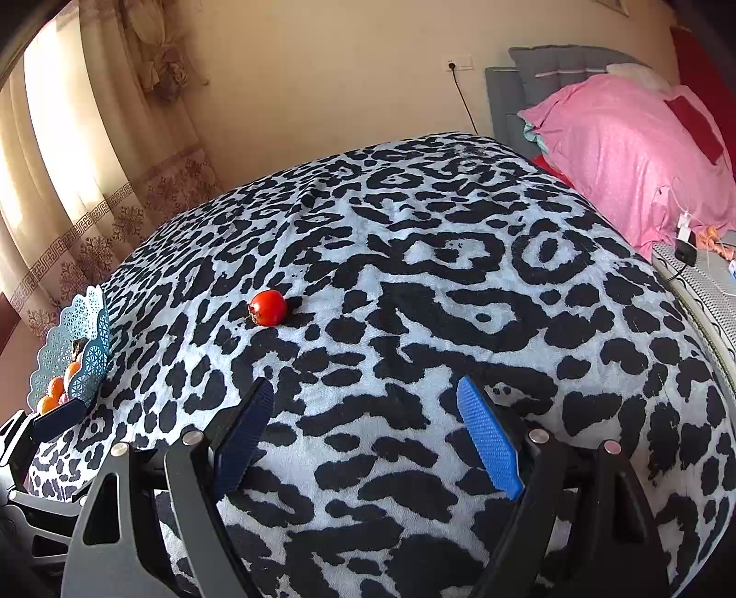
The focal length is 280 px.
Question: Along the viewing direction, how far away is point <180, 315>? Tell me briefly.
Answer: The picture puts point <180, 315> at a depth of 244 mm.

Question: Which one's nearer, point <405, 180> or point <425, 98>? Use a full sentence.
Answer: Comparing how far point <405, 180> and point <425, 98> are from the camera, the nearer is point <405, 180>.

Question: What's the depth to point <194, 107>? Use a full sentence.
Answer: From where the picture was taken, point <194, 107> is about 1112 mm away.

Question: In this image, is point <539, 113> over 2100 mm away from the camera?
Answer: no

